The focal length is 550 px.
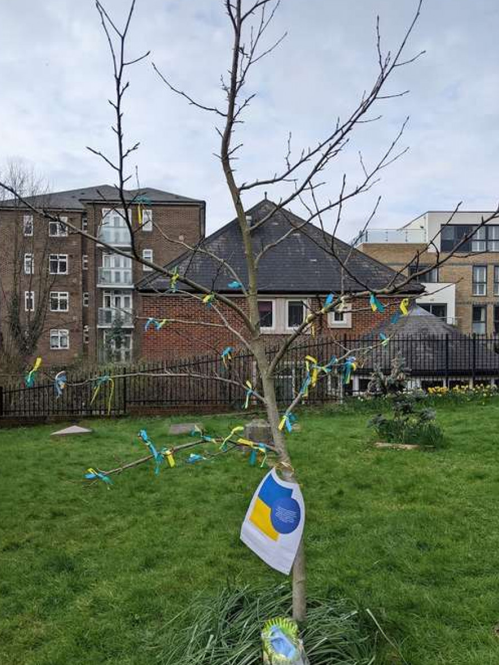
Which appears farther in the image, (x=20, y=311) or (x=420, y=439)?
(x=20, y=311)

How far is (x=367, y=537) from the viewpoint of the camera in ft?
15.5

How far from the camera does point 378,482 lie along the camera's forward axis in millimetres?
6472

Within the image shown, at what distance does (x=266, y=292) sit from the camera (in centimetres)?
1945

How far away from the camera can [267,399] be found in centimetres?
294

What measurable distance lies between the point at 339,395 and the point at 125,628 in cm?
1123

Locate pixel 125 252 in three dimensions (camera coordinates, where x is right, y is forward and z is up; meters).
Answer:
(-0.64, 2.83, 0.41)

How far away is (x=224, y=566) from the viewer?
170 inches

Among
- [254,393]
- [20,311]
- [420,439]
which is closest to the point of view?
[254,393]

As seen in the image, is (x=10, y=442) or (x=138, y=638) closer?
(x=138, y=638)

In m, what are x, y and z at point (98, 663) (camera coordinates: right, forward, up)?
(-0.86, 3.08, -1.89)

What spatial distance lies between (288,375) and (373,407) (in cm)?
245

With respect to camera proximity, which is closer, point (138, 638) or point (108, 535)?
point (138, 638)

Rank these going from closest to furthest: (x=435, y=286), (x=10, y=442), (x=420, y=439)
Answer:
1. (x=420, y=439)
2. (x=10, y=442)
3. (x=435, y=286)

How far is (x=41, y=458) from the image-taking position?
8895 mm

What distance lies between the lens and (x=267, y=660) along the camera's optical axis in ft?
8.39

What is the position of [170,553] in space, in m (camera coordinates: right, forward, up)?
(-0.68, 4.64, -1.88)

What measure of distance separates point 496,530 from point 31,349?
66.8 feet

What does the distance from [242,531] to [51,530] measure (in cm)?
352

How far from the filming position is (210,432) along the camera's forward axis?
393 inches

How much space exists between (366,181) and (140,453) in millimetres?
7151

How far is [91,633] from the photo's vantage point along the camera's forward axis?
3411 millimetres

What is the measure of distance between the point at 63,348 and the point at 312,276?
2402 centimetres
